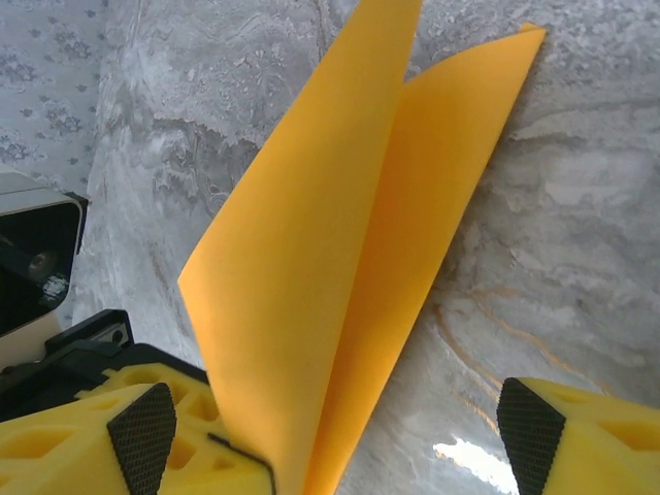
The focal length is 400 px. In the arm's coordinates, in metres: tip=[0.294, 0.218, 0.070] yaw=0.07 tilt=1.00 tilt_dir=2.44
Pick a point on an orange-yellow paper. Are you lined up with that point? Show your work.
Orange-yellow paper: pixel (305, 281)
Where the gripper would land, going straight down: (466, 375)
Offset right in the picture ≈ -0.005 m
Offset up in the picture ≈ 0.028 m
Picture right, in the arm's axes = (cos(yaw), sin(yaw)) = (cos(0.07), sin(0.07)) = (0.998, 0.070)
Picture up, in the arm's axes = (-sin(yaw), cos(yaw)) = (-0.070, 0.998)
Move = offset right · picture right + offset up · picture up = -0.005 · (0.998, 0.070) + 0.028 · (-0.070, 0.998) = (-0.007, 0.028) m
Goal = tip + move = (0.294, 0.218) + (-0.007, 0.028) = (0.287, 0.246) m
Length of the move = √((-0.007)² + 0.028²) = 0.029 m
Lined up (within 0.02 m)? 0.029 ≥ 0.02, so no
